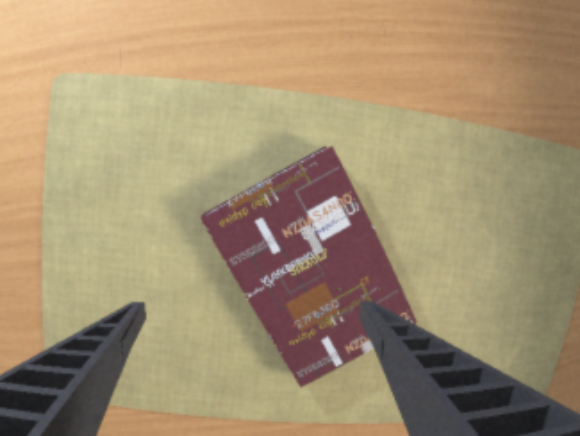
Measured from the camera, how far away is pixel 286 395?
1.373 ft

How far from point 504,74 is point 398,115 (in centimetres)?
12.8

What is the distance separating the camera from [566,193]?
429 millimetres

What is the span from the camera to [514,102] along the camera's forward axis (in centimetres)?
40.8

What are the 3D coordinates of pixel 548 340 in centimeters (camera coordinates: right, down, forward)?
(30.5, 13.9, 45.4)

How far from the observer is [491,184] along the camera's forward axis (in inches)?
16.30

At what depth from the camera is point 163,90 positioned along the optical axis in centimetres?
36.1

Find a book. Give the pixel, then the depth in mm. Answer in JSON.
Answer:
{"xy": [307, 263], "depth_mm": 373}

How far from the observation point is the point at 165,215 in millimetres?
377

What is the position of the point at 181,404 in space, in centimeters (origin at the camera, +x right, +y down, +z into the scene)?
(-10.5, 18.3, 40.6)

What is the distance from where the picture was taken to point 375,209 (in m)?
0.401

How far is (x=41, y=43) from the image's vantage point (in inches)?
13.42
